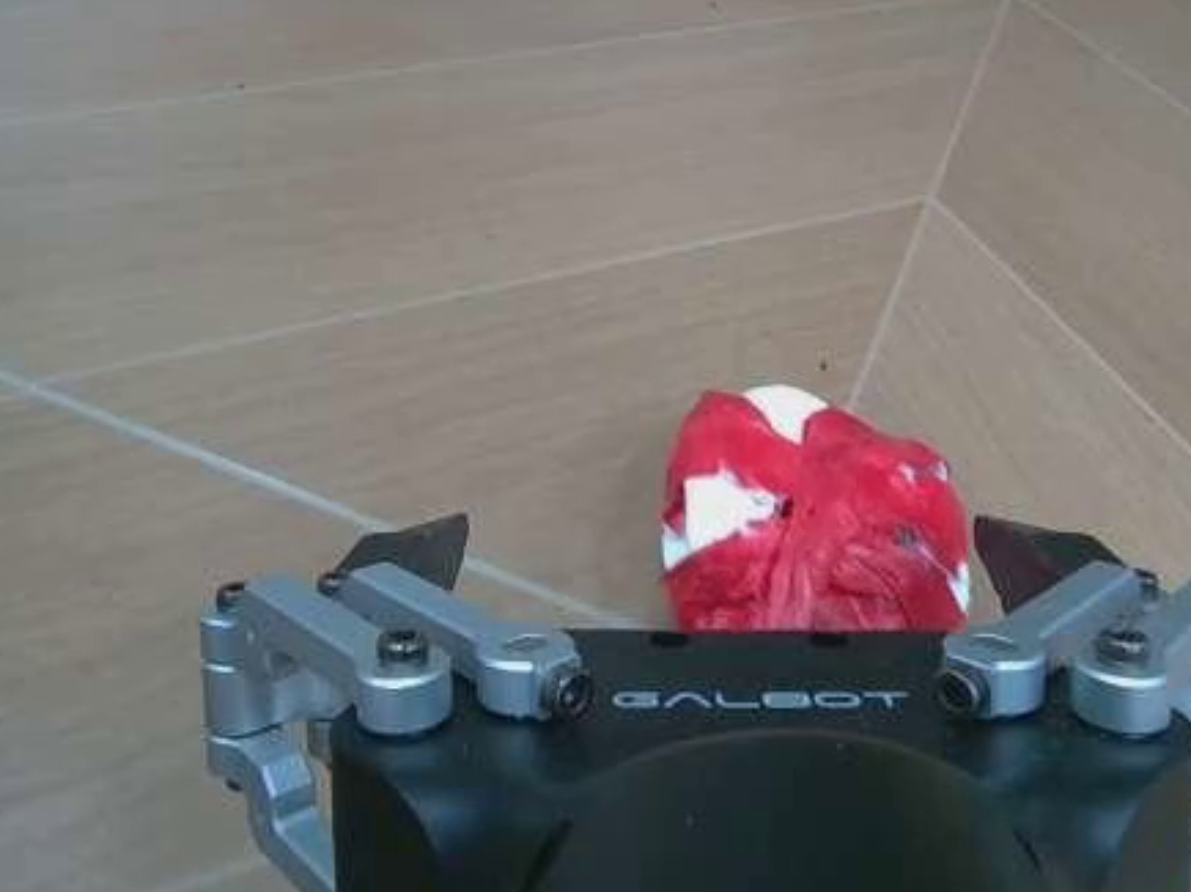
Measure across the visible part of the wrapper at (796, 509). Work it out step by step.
Real span ≈ 6.5 cm
Edges: (662, 509), (964, 509)
Span in pixels = 964 - 662 = 302 px
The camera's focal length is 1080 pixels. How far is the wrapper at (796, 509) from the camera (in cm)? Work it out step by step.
Distance = focal length * real span / span in pixels = 1080 * 6.5 / 302 = 23.2 cm
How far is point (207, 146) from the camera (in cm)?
37.5
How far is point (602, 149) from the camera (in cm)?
39.1
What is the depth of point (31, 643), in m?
0.23
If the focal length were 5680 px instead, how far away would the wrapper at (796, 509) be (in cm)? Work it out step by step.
Distance = focal length * real span / span in pixels = 5680 * 6.5 / 302 = 122.3 cm
